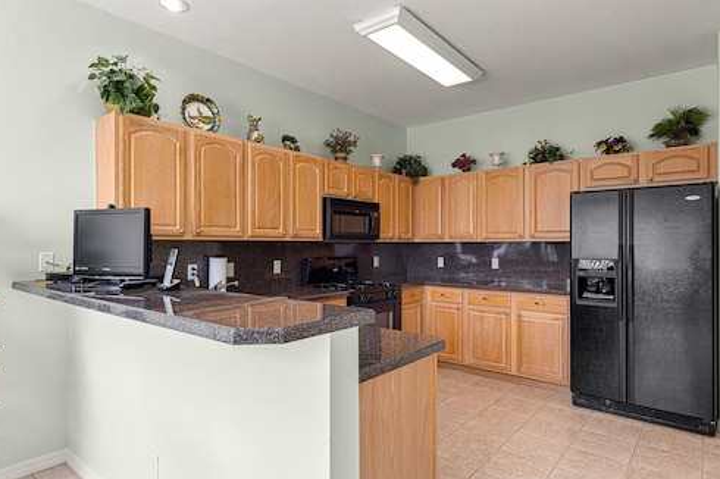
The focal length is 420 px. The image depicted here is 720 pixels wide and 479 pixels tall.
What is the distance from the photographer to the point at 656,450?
2.76 m

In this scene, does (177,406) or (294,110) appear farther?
(294,110)

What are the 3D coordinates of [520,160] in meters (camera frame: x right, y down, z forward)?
(1.76, -0.86, 4.65)

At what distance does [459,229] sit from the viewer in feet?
15.5

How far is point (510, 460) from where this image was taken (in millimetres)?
2631

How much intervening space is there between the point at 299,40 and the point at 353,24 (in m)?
0.48

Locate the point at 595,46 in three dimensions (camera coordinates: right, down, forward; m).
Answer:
(1.80, -1.47, 3.24)

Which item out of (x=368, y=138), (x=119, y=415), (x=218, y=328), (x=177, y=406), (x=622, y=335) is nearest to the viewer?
(x=218, y=328)

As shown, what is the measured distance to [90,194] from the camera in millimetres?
2690

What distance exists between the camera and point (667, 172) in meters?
3.58

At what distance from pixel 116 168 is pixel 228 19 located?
125cm

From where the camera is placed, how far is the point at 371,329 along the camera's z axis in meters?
2.09

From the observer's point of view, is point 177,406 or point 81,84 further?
point 81,84

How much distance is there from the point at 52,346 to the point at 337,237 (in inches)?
90.2

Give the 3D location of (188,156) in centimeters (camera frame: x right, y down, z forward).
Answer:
(-116, -56, 286)

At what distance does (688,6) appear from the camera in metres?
2.70

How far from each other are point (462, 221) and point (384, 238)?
2.93 feet

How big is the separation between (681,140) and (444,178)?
7.15ft

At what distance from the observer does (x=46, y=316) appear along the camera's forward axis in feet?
8.27

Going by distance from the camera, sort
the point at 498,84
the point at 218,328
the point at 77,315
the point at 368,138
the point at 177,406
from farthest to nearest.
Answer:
the point at 368,138 > the point at 498,84 > the point at 77,315 > the point at 177,406 > the point at 218,328

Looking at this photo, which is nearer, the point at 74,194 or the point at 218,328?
the point at 218,328

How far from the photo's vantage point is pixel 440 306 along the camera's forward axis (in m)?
4.61

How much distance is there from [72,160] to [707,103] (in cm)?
492
